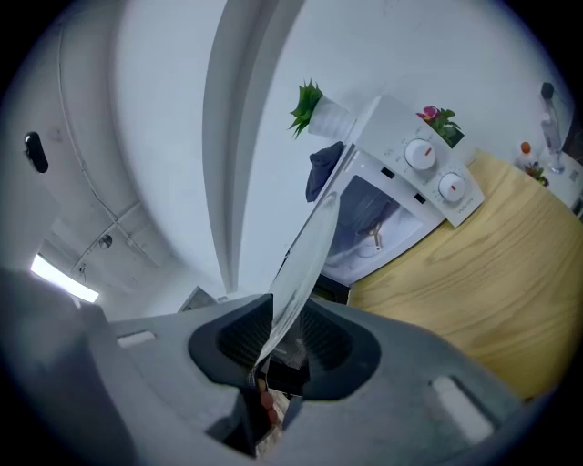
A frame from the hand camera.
Input: Which of these two is further from the camera: the point at 182,242, the point at 365,193?
Output: point at 182,242
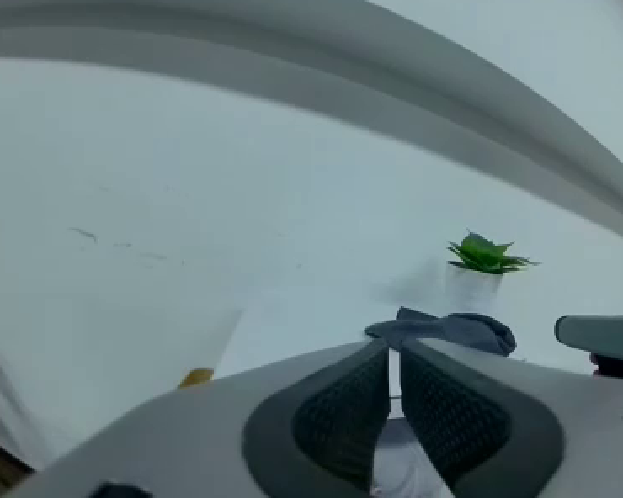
Input: Which of these two is further from the camera: the point at 452,68, the point at 490,382?
Output: point at 452,68
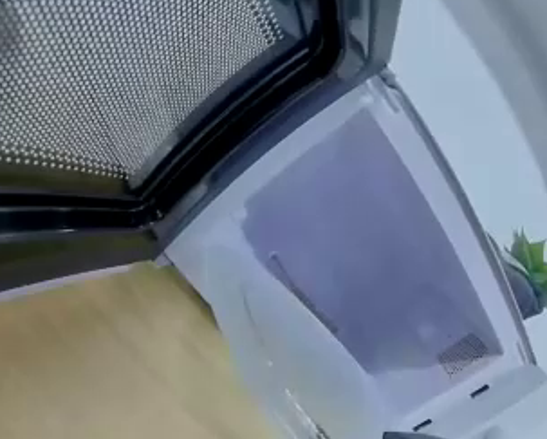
Input: Which of these two is further from the camera: the point at 190,320, the point at 183,391?
Output: point at 190,320
